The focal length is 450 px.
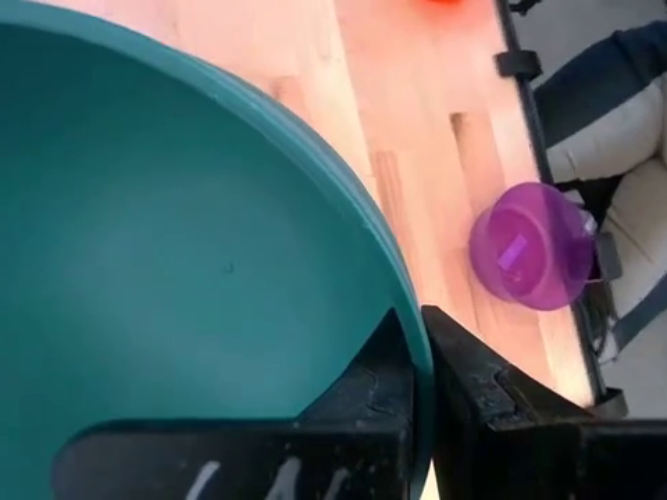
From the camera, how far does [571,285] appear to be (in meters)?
0.402

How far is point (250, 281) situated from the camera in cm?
13.2

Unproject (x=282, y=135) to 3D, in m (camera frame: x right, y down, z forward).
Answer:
(-0.008, -0.019, 0.075)

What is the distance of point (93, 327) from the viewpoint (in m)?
0.142

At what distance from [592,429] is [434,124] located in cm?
43.2

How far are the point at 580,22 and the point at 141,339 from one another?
1.440 m

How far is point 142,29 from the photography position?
14.94 inches

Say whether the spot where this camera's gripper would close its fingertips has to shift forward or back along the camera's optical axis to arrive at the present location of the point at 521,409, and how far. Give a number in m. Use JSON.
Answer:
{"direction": "back", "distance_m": 0.050}

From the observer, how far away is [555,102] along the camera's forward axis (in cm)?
56.6

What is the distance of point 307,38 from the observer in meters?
0.416

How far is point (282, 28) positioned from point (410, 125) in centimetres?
14.5

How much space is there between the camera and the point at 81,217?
13.0cm

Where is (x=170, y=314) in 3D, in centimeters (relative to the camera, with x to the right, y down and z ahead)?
(-4.9, 2.0, 14.1)

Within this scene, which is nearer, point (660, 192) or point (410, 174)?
point (410, 174)

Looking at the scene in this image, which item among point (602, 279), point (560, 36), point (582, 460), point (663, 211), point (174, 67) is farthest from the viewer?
point (560, 36)

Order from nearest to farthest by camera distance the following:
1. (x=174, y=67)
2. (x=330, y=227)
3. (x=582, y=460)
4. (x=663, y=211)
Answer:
(x=582, y=460)
(x=174, y=67)
(x=330, y=227)
(x=663, y=211)

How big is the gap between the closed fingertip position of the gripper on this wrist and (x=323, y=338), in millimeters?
31

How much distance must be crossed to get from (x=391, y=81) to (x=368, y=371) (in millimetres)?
407

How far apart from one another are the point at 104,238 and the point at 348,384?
96 mm

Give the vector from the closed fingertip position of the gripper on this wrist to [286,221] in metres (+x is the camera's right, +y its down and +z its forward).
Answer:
(-0.033, -0.028, 0.011)

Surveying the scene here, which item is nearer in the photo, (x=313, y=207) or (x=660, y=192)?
(x=313, y=207)

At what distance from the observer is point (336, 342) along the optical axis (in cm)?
12.4

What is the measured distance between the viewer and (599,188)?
2.055 feet

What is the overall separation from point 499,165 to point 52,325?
0.412m

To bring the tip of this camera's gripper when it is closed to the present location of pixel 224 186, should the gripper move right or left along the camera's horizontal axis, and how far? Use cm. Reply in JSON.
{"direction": "left", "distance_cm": 4.9}

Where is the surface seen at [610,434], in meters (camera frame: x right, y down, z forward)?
(0.021, 0.014, 0.032)

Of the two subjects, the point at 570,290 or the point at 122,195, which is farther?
the point at 570,290
